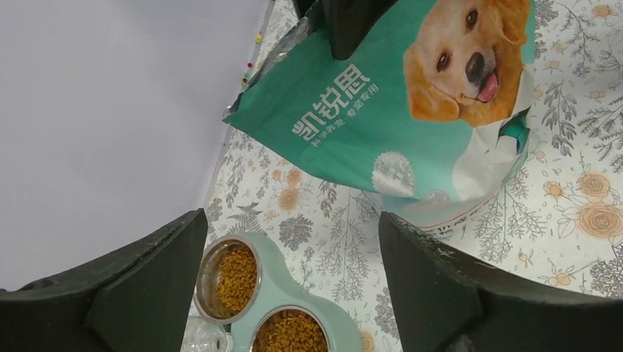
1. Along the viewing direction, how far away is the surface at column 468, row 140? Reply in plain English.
Depth: 302 mm.
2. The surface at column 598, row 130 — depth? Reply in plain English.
Roughly 446 mm.
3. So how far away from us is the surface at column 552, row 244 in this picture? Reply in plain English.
Estimated at 424 mm.
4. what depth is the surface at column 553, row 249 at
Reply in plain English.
About 422 mm.
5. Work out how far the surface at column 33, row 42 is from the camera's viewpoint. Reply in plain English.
The camera is 456 mm from the surface at column 33, row 42.
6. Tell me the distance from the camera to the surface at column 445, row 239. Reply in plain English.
Approximately 479 mm.
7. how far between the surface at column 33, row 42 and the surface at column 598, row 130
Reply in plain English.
I get 718 mm.
